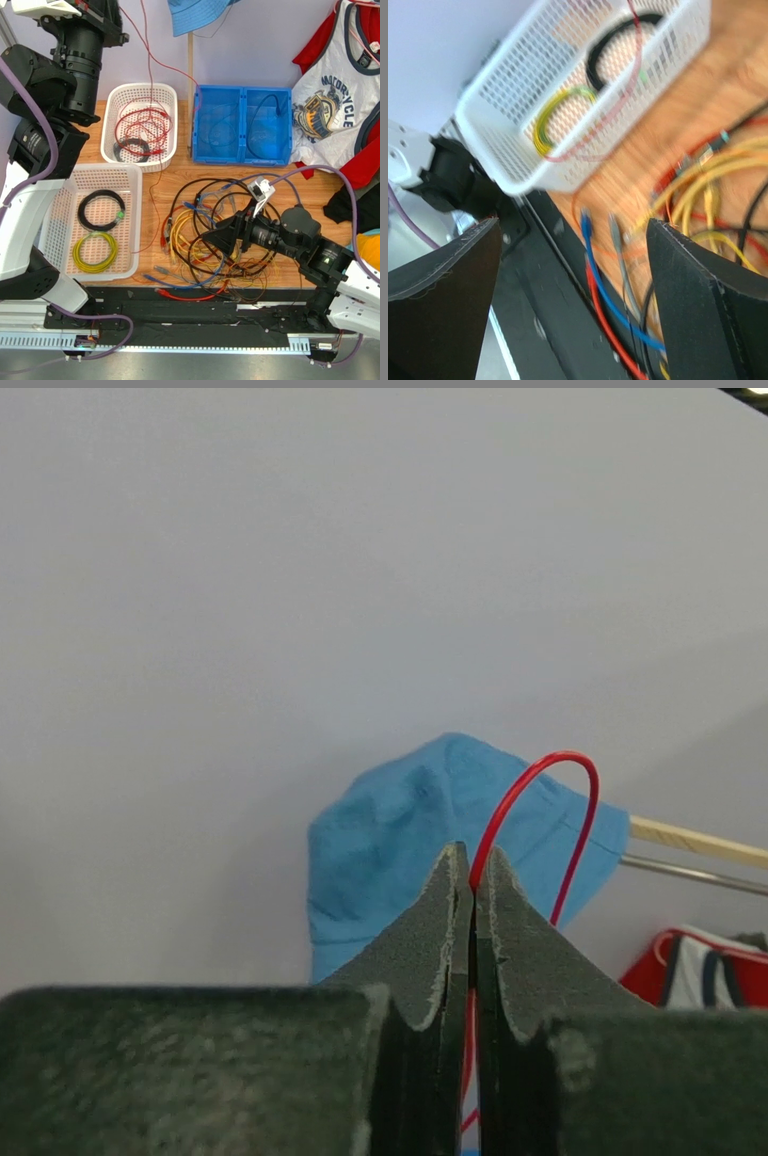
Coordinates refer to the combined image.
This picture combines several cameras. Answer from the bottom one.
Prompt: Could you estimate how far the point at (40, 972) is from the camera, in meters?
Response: ~0.656 meters

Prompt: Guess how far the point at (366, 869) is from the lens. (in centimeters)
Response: ~45.9 centimeters

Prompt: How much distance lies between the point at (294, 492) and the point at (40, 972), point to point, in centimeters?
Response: ~47.0 centimeters

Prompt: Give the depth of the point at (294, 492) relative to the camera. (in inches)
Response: ~20.6 inches

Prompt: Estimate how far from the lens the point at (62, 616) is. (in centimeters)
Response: ~53.5 centimeters

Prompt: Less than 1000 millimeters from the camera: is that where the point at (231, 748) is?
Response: Yes

